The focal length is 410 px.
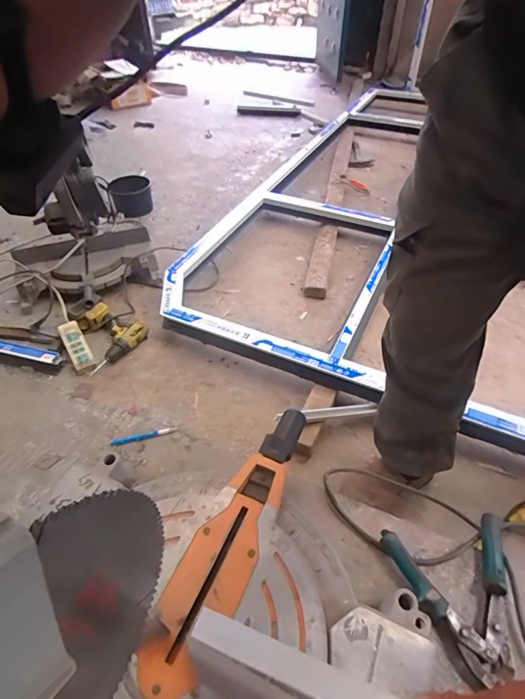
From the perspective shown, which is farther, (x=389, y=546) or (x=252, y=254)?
(x=252, y=254)

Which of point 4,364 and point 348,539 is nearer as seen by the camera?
point 348,539

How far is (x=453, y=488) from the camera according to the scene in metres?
0.89

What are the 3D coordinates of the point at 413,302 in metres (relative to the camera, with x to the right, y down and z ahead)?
(0.211, -0.065, 0.564)

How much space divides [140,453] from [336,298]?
862 millimetres

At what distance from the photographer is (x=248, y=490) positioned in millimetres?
522

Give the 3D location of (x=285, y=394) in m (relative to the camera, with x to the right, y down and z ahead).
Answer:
(0.060, 0.117, 1.044)

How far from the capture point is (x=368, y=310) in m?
1.17

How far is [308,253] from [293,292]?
21.0 cm

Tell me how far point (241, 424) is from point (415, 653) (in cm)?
64.8

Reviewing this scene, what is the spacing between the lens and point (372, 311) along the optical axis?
1.18m

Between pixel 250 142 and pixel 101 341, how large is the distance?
51.67 inches

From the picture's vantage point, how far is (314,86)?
2.39 m

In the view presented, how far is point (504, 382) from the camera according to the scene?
1056mm

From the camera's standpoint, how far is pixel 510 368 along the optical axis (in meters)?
1.08

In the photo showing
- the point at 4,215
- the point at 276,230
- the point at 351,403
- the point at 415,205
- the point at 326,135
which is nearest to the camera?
the point at 415,205

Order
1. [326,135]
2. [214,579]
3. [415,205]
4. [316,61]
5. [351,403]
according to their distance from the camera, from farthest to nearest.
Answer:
[316,61] → [326,135] → [351,403] → [415,205] → [214,579]

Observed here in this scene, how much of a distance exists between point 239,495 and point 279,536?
0.07 m

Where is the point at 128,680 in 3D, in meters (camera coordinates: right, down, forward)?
(-0.120, 0.296, 0.365)

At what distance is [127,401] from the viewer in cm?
101.8

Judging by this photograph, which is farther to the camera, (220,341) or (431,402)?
(220,341)

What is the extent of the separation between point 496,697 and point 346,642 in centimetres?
14.5

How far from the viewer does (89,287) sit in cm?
114.8
